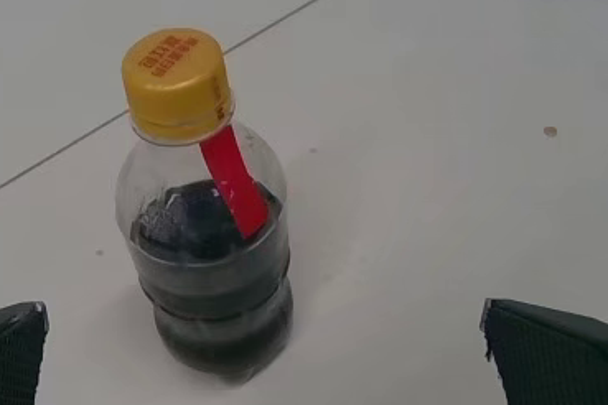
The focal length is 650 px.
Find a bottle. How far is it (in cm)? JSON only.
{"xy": [201, 191], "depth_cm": 20.1}
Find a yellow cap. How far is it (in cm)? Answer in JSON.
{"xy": [175, 81], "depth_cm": 16.9}
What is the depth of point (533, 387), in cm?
8.9
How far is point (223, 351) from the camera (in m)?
0.260
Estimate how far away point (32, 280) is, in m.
0.315
